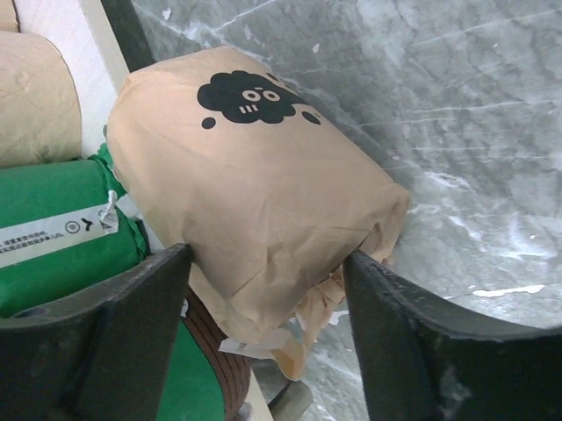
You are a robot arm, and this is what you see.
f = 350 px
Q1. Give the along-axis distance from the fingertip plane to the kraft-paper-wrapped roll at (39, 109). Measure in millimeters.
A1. About 124 millimeters

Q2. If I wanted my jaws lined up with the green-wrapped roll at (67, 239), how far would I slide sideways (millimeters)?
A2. 127 millimeters left

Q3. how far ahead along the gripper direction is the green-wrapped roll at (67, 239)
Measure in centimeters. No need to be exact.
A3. About 3 centimeters

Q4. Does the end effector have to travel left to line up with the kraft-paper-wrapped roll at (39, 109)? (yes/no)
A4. Yes

